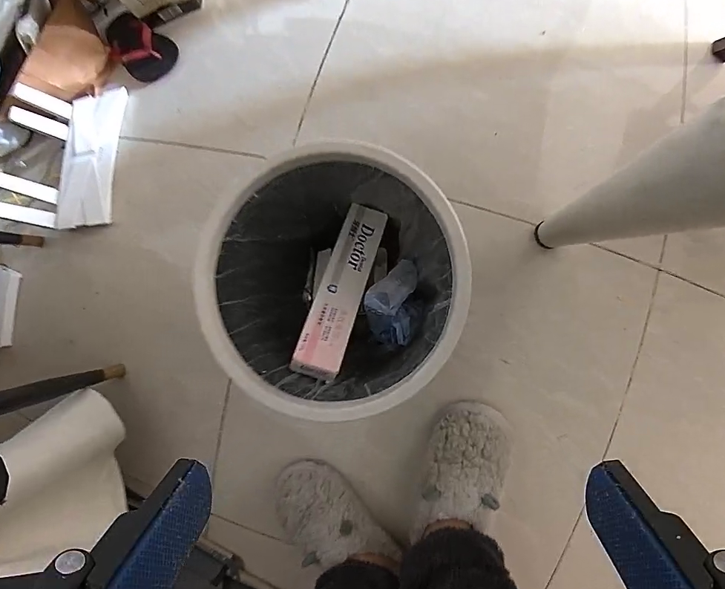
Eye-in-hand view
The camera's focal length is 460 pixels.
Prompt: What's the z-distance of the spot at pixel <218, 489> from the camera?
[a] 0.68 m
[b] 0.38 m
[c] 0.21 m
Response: [a]

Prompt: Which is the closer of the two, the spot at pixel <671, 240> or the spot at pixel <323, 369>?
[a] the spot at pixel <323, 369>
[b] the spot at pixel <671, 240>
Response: [a]

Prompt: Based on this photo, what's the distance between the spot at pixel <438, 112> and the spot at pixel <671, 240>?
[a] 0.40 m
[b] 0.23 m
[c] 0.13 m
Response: [a]

